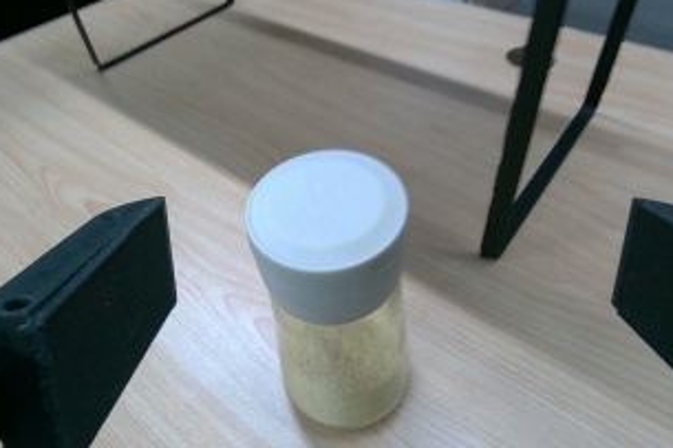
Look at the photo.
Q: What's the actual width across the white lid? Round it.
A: Approximately 6 centimetres
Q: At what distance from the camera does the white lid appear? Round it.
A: Approximately 20 centimetres
